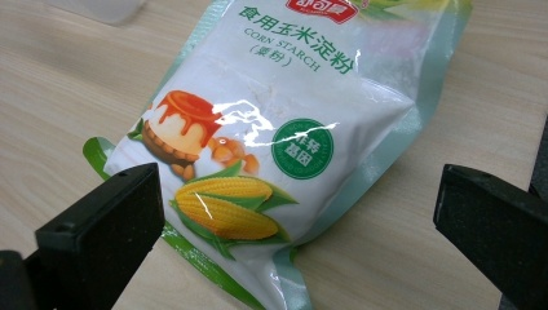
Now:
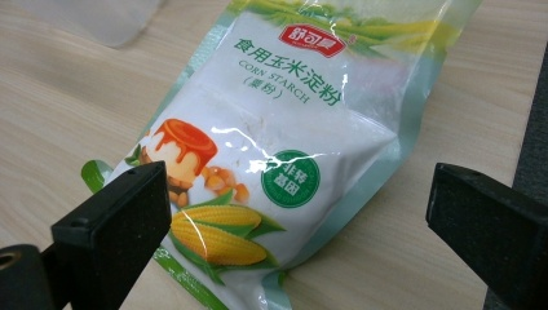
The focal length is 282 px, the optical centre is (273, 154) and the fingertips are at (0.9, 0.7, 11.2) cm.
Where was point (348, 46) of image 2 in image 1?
[360, 11]
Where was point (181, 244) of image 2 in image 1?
[188, 219]
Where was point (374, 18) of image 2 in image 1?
out of view
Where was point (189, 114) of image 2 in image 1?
[193, 85]
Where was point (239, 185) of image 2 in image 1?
[248, 156]
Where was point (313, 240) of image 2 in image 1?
[326, 215]
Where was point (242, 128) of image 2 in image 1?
[249, 97]
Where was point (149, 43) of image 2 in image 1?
[149, 19]
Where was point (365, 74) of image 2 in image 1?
[379, 38]
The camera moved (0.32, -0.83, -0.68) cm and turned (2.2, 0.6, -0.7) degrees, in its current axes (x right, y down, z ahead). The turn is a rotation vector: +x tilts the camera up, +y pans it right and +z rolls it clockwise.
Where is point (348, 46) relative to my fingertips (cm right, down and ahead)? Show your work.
Match in image 1: (360, 11)
Lens distortion: small
With the camera's turn undone = (360, 11) rotated by (-2.2, -0.6, 0.7) degrees = (357, 26)
Disparity in y = 26 − 46 = -20 px
Pixels from centre = 26 − 154 = -128 px
Depth = (focal length × move down − pixels from centre × move ahead) / disparity = (282 × (-0.83) − (-128) × (-0.68)) / (-20) = (-234.06 − 87.04) / (-20) = -321.1 / (-20) = 16.1 cm
Right of the camera = (x − centre x) × depth / focal length = (348 − 273) × 16.1 / 282 = 4.3 cm
Down from the camera = (y − centre y) × depth / focal length = (46 − 154) × 16.1 / 282 = -6.2 cm
Offset = (right, down, depth) − fingertips = (4.3, -6.2, 16.1) − (0.9, 0.7, 11.2) = (3.4, -6.9, 4.9) cm
Between the fingers? no
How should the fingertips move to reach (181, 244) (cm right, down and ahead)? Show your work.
Match in image 1: (188, 219)
Lens distortion: small
With the camera's turn undone = (188, 219) rotated by (-2.2, -0.6, 0.7) degrees = (183, 230)
Disparity in y = 230 − 244 = -14 px
Pixels from centre = 230 − 154 = 76 px
Depth = (focal length × move down − pixels from centre × move ahead) / disparity = (282 × (-0.83) − 76 × (-0.68)) / (-14) = (-234.06 − (-51.68)) / (-14) = -182.38 / (-14) = 13.0 cm
Right of the camera = (x − centre x) × depth / focal length = (181 − 273) × 13.0 / 282 = -4.2 cm
Down from the camera = (y − centre y) × depth / focal length = (244 − 154) × 13.0 / 282 = 4.1 cm
Offset = (right, down, depth) − fingertips = (-4.2, 4.1, 13.0) − (0.9, 0.7, 11.2) = (-5.1, 3.4, 1.8) cm
Between the fingers? no
